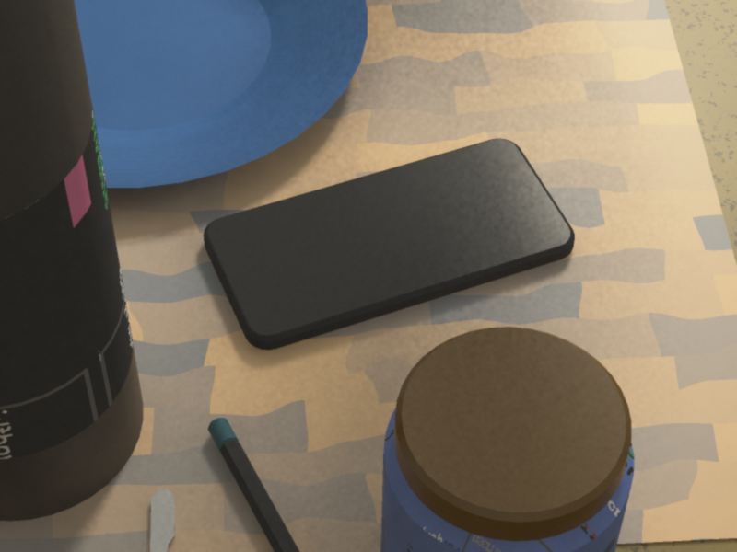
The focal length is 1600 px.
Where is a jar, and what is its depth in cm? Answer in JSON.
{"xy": [507, 449], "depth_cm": 48.2}
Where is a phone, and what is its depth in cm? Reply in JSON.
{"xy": [385, 242], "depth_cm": 64.9}
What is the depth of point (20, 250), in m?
0.472
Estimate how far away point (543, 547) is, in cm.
48.0
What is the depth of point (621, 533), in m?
0.572
